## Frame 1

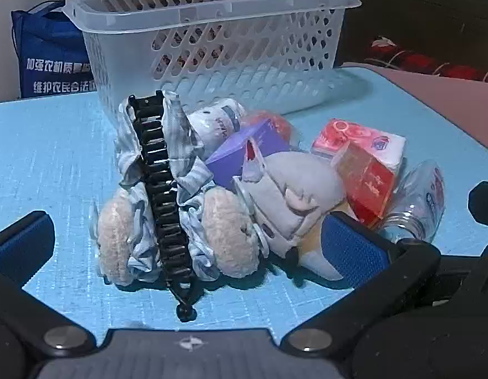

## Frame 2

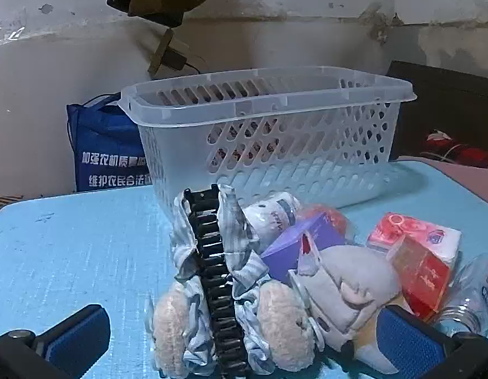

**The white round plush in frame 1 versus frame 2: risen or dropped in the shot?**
Risen.

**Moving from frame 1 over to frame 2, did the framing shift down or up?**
Up.

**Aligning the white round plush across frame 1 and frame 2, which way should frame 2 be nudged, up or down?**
Up.

